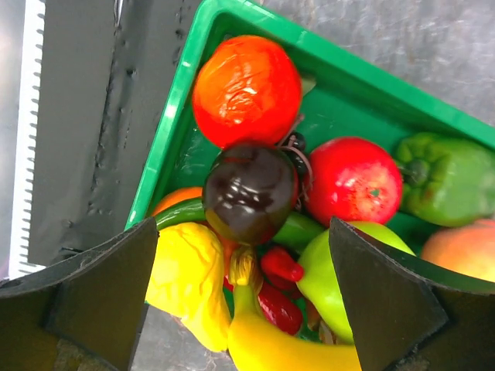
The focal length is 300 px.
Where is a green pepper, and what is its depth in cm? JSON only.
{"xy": [452, 180], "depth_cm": 21.9}
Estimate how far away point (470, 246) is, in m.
0.22
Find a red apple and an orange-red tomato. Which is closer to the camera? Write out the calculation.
Red apple: at (355, 180), depth: about 21.6 cm
Orange-red tomato: at (246, 90), depth: about 18.6 cm
Comparison: 18.6 < 21.6
Answer: orange-red tomato
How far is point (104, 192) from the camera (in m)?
0.28
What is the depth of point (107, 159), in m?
0.27
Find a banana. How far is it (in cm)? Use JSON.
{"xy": [286, 348], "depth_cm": 16.8}
